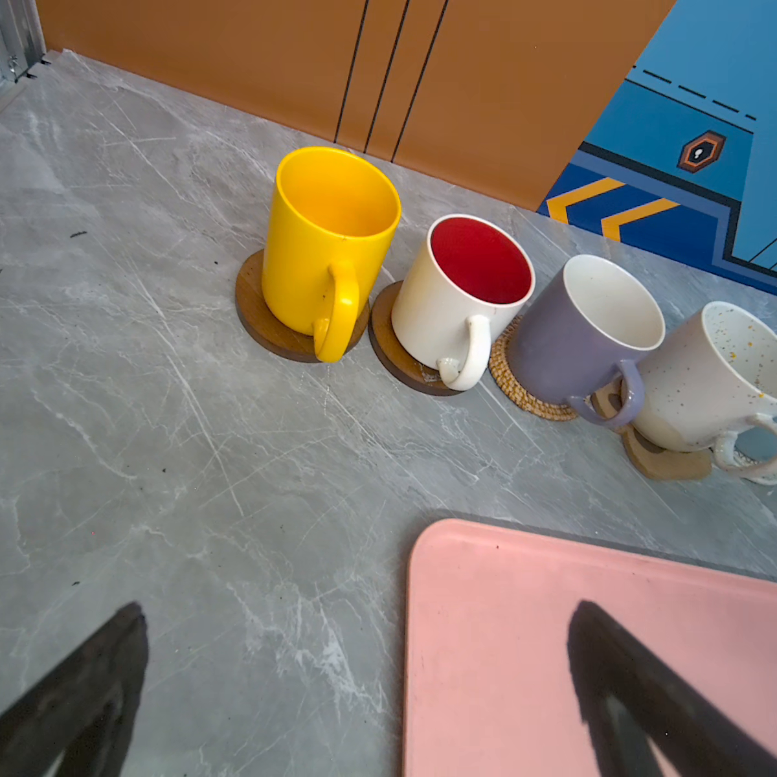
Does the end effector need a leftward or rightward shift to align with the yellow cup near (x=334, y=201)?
Left, that's it.

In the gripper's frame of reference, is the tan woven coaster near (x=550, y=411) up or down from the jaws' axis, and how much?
It's 4.0 inches down.

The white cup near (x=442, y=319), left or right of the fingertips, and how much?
2.4 inches right.

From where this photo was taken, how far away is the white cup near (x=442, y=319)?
It's 12.0 inches away.

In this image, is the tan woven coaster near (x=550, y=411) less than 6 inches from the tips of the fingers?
No

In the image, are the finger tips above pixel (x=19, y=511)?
No.

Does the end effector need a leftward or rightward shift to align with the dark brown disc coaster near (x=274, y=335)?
Should be left.

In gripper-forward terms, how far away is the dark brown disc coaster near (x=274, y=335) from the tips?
9.6 inches along the approach axis.

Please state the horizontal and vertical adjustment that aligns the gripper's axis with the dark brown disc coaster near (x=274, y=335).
Move 2.4 inches left and 1.2 inches down.

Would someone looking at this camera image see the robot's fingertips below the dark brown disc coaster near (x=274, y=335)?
Yes.

